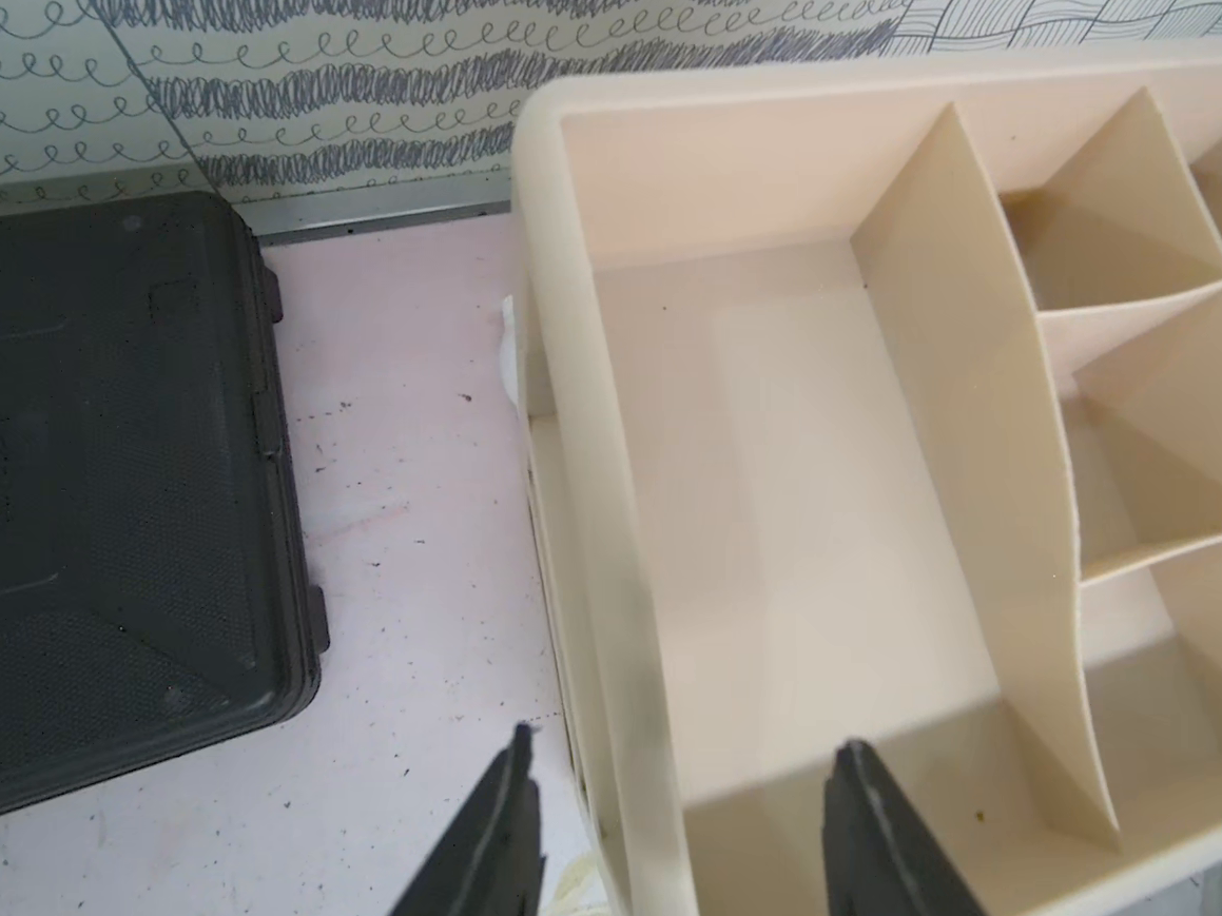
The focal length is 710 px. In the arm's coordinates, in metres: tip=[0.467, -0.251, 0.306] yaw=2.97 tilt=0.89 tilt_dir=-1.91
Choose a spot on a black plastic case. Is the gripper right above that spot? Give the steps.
Black plastic case: at (34, 365)
Going straight down, the gripper lands at: (666, 777)
Gap right in the image ≈ -0.233 m
Gap up in the image ≈ 0.133 m
Image right, in the arm's axes = (cos(yaw), sin(yaw)) = (cos(2.97), sin(2.97)) = (-0.985, 0.171)
Image up, in the arm's axes = (-sin(yaw), cos(yaw)) = (-0.171, -0.985)
Move = gap right · image right + gap up · image up = -0.233 · (-0.985, 0.171) + 0.133 · (-0.171, -0.985) = (0.207, -0.171) m
Goal = tip + move = (0.467, -0.251) + (0.207, -0.171) = (0.674, -0.422) m
Length of the move = √(0.207² + (-0.171)²) = 0.268 m
Lined up (within 0.02 m)? 0.268 ≥ 0.02, so no
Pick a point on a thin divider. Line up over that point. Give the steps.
Thin divider: at (933, 247)
Going straight down, the gripper lands at: (666, 777)
Gap right in the image ≈ 0.066 m
Gap up in the image ≈ 0.104 m
Image right, in the arm's axes = (cos(yaw), sin(yaw)) = (cos(2.97), sin(2.97)) = (-0.985, 0.171)
Image up, in the arm's axes = (-sin(yaw), cos(yaw)) = (-0.171, -0.985)
Move = gap right · image right + gap up · image up = 0.066 · (-0.985, 0.171) + 0.104 · (-0.171, -0.985) = (-0.083, -0.091) m
Goal = tip + move = (0.467, -0.251) + (-0.083, -0.091) = (0.384, -0.342) m
Length of the move = √((-0.083)² + (-0.091)²) = 0.123 m
Lined up to begin with (within 0.02 m)? 0.123 ≥ 0.02, so no
